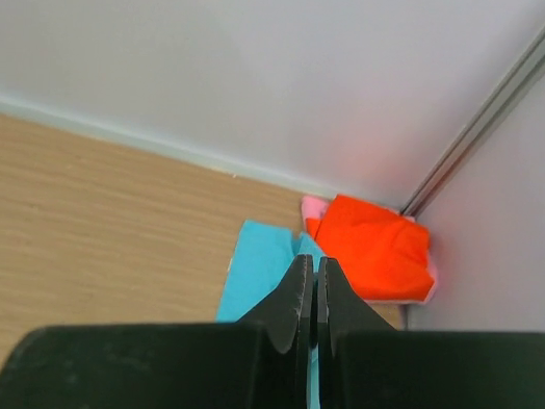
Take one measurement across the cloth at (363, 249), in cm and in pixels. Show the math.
Physical span ≈ 23.6 cm
Endpoints: (307, 231), (436, 274)
Apparent span = √((436 − 307)² + (274 − 231)²) = 136 px
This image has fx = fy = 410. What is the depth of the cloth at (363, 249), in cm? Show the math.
Distance from the camera = focal length × physical span / apparent span = 410 × 23.6 / 136 = 71.1 cm
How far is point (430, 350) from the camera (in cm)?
3.4
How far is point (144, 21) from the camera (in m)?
0.59
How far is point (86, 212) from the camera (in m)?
0.64
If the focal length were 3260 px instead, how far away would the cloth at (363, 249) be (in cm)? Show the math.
Distance from the camera = focal length × physical span / apparent span = 3260 × 23.6 / 136 = 565.7 cm
